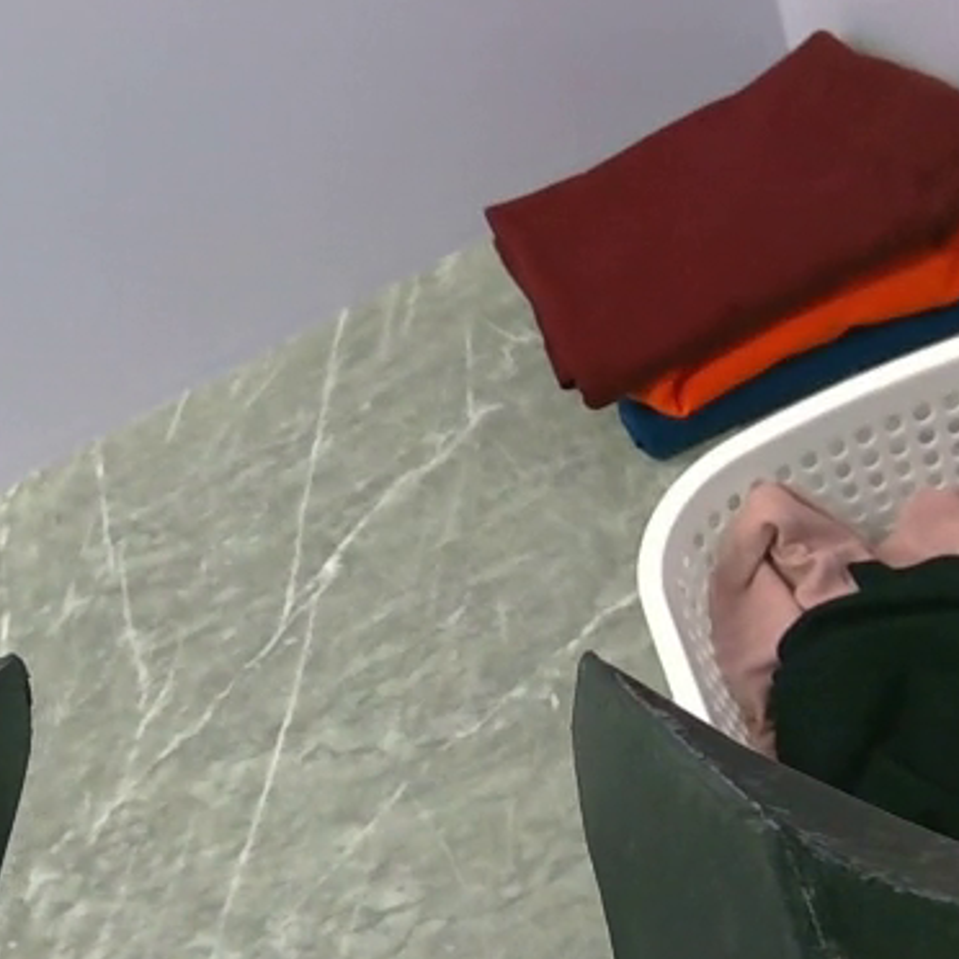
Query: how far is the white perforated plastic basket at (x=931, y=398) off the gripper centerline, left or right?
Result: 24.7 cm to the right
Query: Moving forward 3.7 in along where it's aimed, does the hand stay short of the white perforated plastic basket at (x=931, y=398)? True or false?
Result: true
